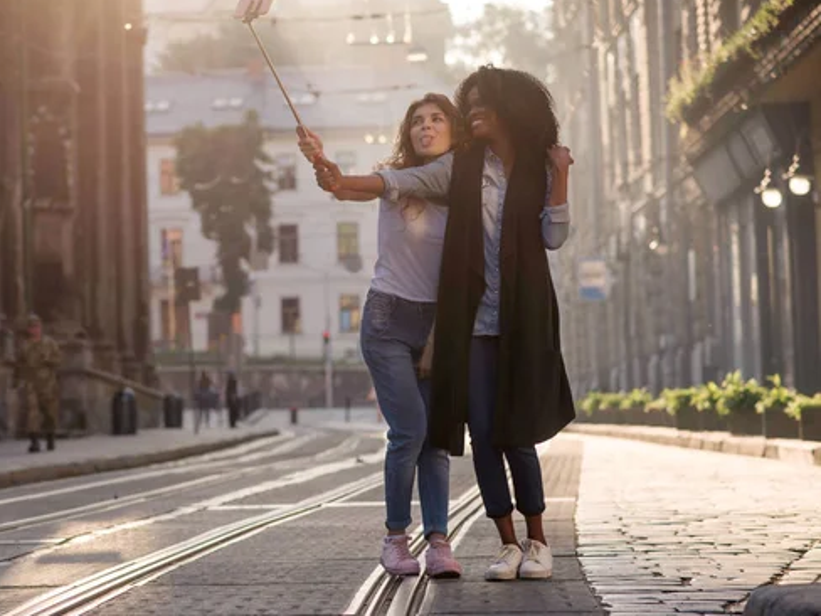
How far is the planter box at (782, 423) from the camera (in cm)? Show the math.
Endpoints: (762, 423), (798, 423)
Actual size ≈ 37.6 cm
Size in the image = 798 − 762 = 36 px
Focal length ≈ 2220 px
Depth = focal length × actual size ÷ size in the image = 2220 × 37.6 ÷ 36 = 2318.7 cm
